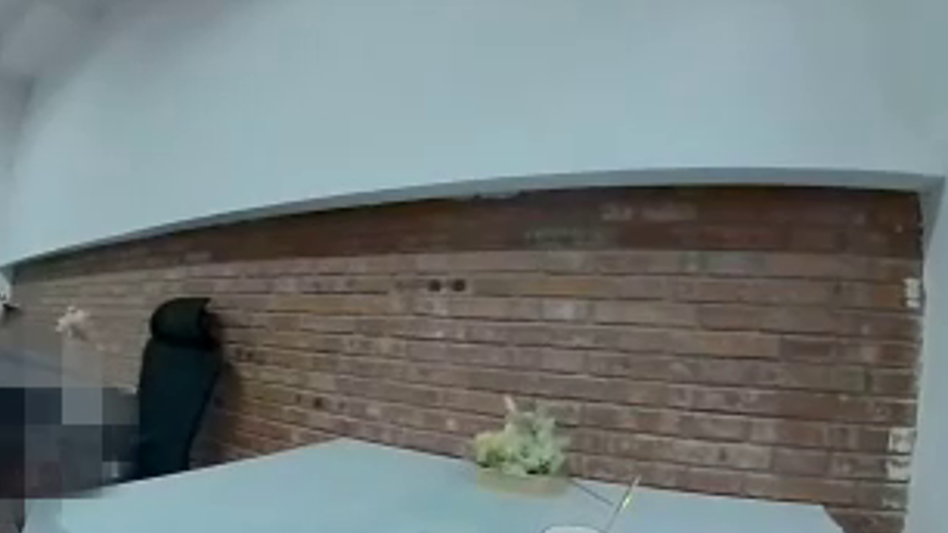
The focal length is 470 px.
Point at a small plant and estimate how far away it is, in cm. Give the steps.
Pixel: (522, 444)
Endpoints: (491, 430), (564, 455)
Size in pixels = sqrt((564 - 491)^2 + (455 - 430)^2) = 77 px
Physical size: about 15.9 cm
Depth = focal length * physical size / size in pixels = 470 * 15.9 / 77 = 97.1 cm
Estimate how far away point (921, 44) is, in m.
0.659
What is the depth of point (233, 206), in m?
1.324
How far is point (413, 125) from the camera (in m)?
1.085
